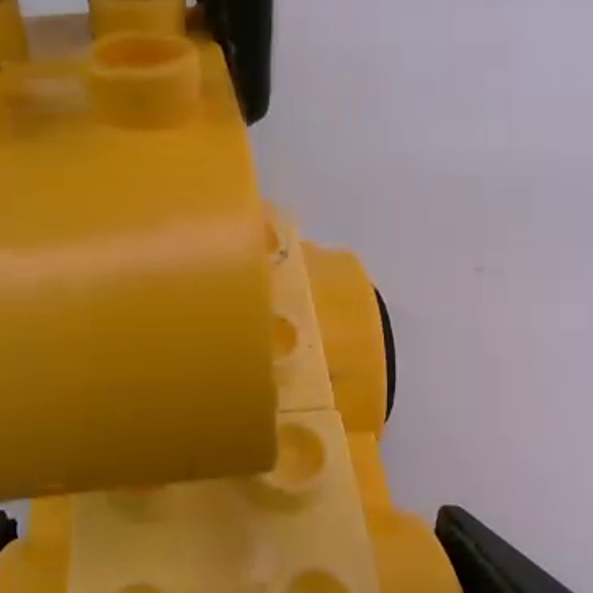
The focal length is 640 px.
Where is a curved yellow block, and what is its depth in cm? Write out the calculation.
Location: (342, 288)
Endpoints: (333, 250), (373, 432)
Size in the image = √((373 - 333)² + (432 - 250)²) = 186 px
True size ≈ 2.8 cm
Distance = focal length · true size / size in the image = 640 · 2.8 / 186 = 9.6 cm
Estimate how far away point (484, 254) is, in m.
0.150
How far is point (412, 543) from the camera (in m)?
0.071
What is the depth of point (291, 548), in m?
0.064
